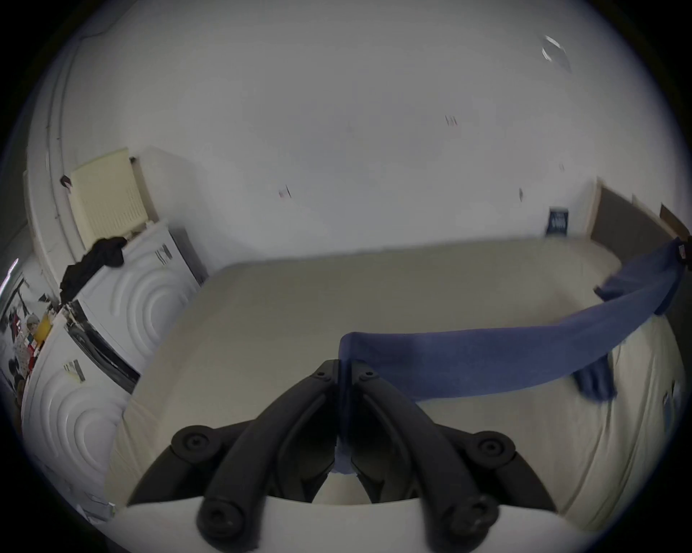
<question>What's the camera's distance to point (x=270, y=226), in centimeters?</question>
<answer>Estimated at 81 centimeters.</answer>
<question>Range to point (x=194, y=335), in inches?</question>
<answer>Around 20 inches.</answer>
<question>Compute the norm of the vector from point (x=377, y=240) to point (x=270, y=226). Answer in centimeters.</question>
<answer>45 centimeters or so.</answer>
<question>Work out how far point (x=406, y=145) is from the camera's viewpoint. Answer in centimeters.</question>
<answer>Looks like 58 centimeters.</answer>
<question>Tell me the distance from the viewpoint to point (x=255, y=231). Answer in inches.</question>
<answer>Looks like 33 inches.</answer>
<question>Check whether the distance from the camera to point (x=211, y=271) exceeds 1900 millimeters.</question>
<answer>No.</answer>
